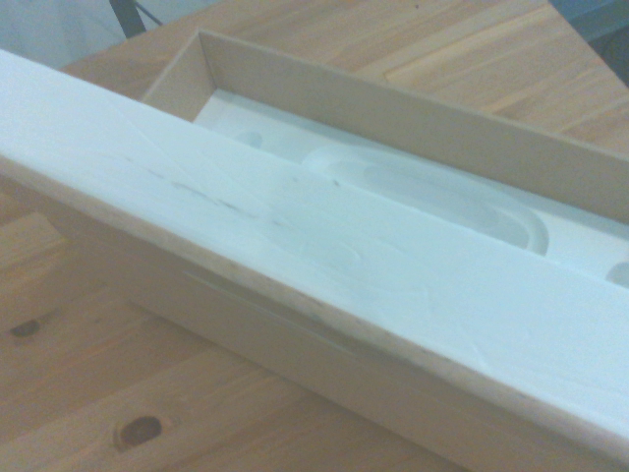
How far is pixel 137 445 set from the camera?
0.44m

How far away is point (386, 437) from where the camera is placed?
0.43m

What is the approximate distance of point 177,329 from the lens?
485mm

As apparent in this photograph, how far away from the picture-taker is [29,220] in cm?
55.4

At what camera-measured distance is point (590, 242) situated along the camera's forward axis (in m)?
0.48

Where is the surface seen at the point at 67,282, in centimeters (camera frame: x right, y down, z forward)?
(-21.1, 3.4, 51.8)

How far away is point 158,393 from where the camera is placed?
461 mm

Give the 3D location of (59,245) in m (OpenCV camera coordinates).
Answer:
(-0.226, 0.002, 0.537)

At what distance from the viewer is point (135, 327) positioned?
0.49 m

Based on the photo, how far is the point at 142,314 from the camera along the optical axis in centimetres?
49.5

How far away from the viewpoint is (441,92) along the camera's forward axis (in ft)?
1.86
